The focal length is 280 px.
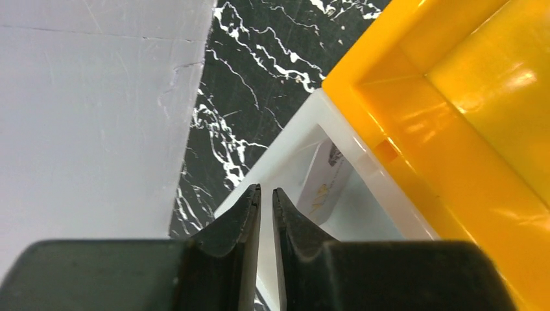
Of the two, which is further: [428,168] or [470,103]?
[470,103]

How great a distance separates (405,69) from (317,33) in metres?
0.086

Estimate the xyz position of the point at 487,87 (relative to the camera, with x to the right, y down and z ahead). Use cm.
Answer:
(10.2, -3.3, 12.9)

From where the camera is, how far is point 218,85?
0.913ft

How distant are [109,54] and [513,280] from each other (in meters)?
0.279

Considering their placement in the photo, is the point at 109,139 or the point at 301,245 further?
the point at 109,139

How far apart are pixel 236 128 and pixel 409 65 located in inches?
7.20

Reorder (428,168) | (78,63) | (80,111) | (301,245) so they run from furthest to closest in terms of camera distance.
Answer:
(80,111) → (78,63) → (428,168) → (301,245)

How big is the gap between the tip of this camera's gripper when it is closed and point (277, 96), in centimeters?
10.4

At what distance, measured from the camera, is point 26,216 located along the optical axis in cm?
27.9

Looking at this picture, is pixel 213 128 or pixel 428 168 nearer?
pixel 428 168

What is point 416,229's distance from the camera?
0.306 ft

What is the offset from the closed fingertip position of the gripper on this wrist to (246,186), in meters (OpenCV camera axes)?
(-0.011, -0.002, 0.005)

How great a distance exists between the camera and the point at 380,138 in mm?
94

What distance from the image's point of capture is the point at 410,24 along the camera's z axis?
8.7 centimetres

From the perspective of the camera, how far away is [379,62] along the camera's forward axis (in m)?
0.097

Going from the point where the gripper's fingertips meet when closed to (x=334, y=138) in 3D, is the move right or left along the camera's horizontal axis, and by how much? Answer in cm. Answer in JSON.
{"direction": "right", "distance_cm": 2.7}

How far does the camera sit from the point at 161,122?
310 mm

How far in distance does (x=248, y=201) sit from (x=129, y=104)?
0.698 feet

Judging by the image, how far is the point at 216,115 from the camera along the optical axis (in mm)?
294

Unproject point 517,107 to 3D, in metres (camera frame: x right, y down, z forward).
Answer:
(0.111, -0.023, 0.124)

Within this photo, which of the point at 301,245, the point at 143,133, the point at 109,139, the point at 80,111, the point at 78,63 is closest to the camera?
the point at 301,245

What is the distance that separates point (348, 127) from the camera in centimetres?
10.1

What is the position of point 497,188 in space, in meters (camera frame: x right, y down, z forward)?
(0.094, 0.012, 0.114)

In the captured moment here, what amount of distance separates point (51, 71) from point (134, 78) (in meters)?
0.063

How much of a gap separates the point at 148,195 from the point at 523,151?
0.385 metres

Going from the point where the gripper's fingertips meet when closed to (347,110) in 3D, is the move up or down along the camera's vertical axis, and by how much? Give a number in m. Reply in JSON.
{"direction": "up", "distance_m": 0.035}
